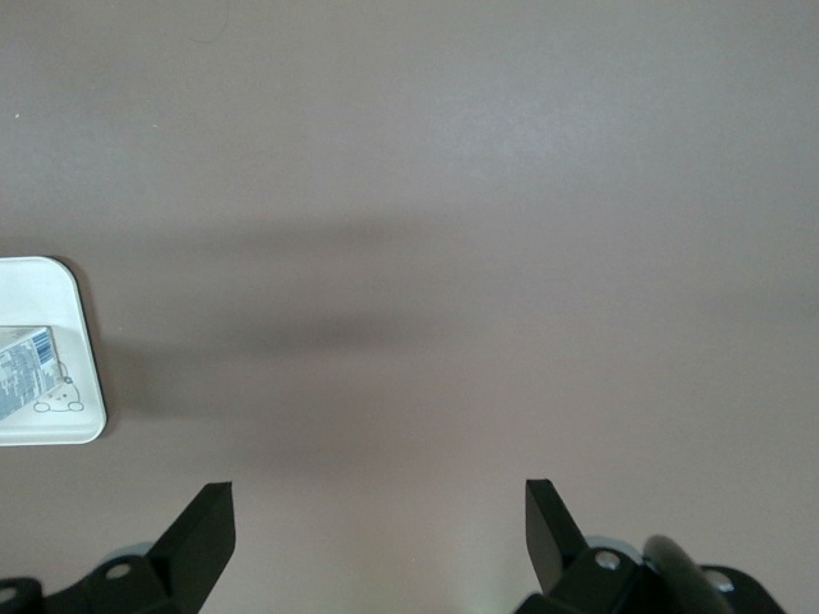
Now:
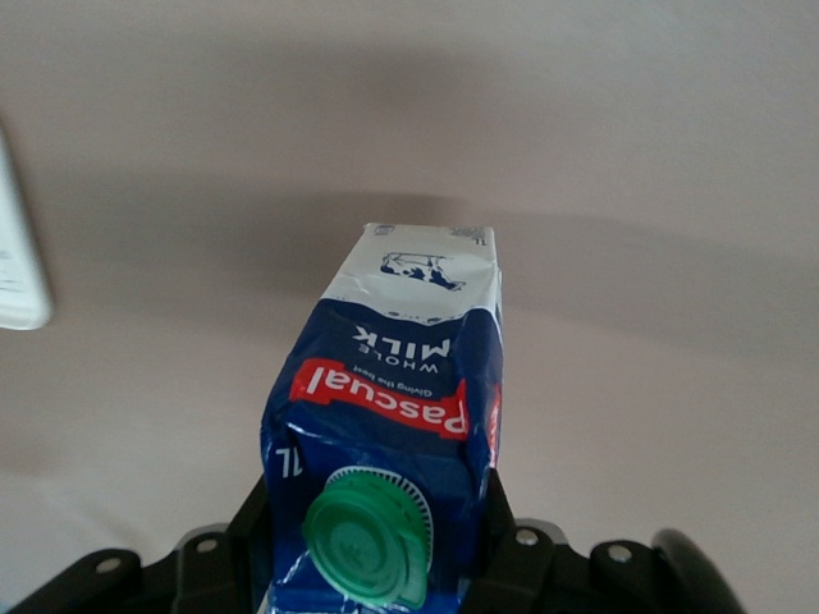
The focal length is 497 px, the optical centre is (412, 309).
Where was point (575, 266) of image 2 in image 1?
[519, 302]
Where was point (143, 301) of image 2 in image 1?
[190, 397]
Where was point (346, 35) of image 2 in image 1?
[331, 174]
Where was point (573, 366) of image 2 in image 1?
[540, 382]
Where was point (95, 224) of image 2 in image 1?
[151, 339]
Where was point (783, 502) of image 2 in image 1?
[738, 466]
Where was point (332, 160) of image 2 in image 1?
[331, 258]
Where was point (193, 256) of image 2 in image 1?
[231, 350]
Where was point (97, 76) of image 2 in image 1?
[157, 228]
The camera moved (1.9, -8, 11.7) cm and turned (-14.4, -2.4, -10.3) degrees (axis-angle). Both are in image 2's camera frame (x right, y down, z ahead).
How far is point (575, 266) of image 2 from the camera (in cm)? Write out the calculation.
In image 1: (519, 302)
Lens distortion: small
With the camera's turn undone = (519, 302) rotated by (14.4, 2.4, 10.3) degrees = (556, 196)
Disparity in y = 196 - 266 = -70 px
Pixels from centre = 196 - 309 = -113 px
Depth = (focal length * move down - pixels from centre * move ahead) / disparity = (497 * (-8) - (-113) * 11.7) / (-70) = (-3976 - (-1322.1)) / (-70) = -2653.9 / (-70) = 37.9 cm
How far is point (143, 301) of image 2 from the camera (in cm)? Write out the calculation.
In image 1: (190, 397)
Lens distortion: small
With the camera's turn undone = (190, 397) rotated by (14.4, 2.4, 10.3) degrees = (214, 233)
Disparity in x = 214 - 143 = 71 px
Pixels from centre = 214 - 412 = -198 px
Depth = (focal length * move right - pixels from centre * move ahead) / disparity = (497 * 1.9 - (-198) * 11.7) / 71 = (944.3 - (-2316.6)) / 71 = 3260.9 / 71 = 45.9 cm
